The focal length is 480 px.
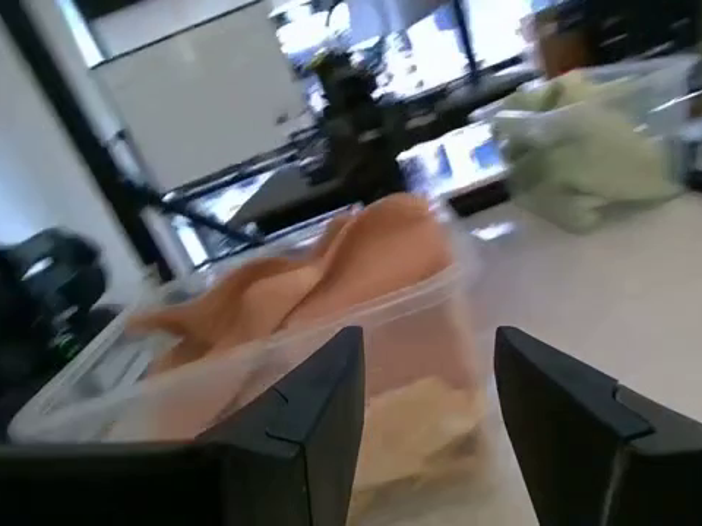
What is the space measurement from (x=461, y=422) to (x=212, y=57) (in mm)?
3332

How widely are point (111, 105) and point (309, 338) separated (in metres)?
3.507

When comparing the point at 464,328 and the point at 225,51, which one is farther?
the point at 225,51

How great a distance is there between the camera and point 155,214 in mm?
759

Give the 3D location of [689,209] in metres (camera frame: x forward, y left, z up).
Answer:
(0.495, -0.375, 0.059)

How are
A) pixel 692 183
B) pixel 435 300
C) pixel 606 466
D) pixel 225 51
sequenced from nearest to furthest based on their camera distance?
pixel 606 466 → pixel 435 300 → pixel 692 183 → pixel 225 51

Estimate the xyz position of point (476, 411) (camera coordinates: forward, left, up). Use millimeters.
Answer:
(262, -71, -84)

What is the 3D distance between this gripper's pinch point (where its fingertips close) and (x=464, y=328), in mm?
153

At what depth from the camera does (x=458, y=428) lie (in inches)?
10.31

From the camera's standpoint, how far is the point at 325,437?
6.7cm

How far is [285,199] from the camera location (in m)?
1.141

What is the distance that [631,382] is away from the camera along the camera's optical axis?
0.314 meters

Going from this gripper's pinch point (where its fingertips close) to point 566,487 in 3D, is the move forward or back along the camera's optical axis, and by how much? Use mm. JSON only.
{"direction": "back", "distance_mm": 37}

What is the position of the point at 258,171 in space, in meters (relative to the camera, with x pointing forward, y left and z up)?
(3.376, 0.640, 0.637)

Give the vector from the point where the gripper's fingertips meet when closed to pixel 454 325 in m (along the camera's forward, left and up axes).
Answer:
(0.141, -0.036, -0.014)

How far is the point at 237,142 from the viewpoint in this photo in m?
3.304

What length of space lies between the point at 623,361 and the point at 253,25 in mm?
3272

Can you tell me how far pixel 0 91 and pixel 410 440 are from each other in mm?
4006

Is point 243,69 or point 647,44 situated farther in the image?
point 243,69

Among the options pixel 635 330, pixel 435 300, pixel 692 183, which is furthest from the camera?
pixel 692 183

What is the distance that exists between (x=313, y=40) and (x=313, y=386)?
11.907ft

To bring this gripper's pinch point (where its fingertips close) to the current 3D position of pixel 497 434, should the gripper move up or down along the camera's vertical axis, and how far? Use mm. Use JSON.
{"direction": "down", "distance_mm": 99}

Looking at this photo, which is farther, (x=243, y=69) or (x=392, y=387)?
(x=243, y=69)

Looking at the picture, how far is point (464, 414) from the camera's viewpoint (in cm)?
26.0

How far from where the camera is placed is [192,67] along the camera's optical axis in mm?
3145

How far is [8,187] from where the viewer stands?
3239mm

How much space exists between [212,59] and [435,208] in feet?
10.653
